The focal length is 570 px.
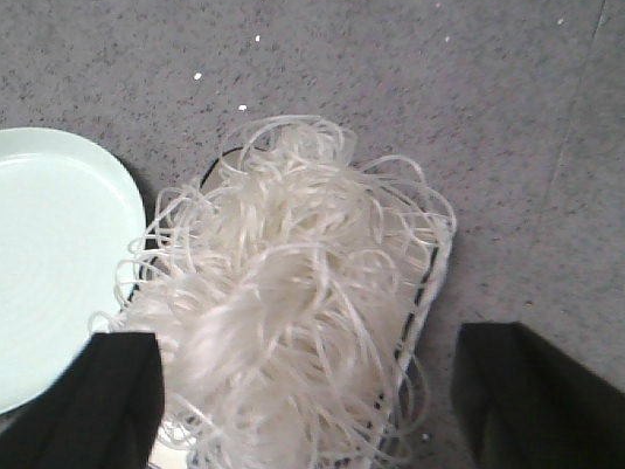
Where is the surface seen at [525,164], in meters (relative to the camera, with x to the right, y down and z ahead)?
(0.137, -0.045, 0.376)

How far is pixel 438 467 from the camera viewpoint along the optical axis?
0.296m

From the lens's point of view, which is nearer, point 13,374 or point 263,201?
point 263,201

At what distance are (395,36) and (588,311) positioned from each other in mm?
235

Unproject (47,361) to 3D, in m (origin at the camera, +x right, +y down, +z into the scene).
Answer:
(-0.144, 0.069, 0.313)

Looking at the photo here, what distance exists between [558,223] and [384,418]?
0.580ft

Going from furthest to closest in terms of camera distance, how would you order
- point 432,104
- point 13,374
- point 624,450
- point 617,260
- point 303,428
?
point 432,104 > point 617,260 > point 13,374 > point 303,428 > point 624,450

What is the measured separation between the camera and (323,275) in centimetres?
23.6

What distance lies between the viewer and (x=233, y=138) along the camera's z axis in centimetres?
39.1

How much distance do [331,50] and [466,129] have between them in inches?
4.64

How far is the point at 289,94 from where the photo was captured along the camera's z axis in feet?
1.343

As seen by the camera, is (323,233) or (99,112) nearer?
(323,233)

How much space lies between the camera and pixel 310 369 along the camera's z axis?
0.231 meters

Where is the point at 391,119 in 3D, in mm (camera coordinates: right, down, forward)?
(55, -79, 395)

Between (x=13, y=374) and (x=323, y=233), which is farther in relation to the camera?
(x=13, y=374)

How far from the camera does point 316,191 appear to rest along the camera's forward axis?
25.9 cm

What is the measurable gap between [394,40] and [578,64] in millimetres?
131

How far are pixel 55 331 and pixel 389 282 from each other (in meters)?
0.189

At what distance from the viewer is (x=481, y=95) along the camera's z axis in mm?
403

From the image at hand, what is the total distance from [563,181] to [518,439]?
0.316 m

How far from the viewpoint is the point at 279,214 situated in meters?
0.258

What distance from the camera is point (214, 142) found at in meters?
0.389

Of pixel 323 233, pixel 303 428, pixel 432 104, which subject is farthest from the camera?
pixel 432 104
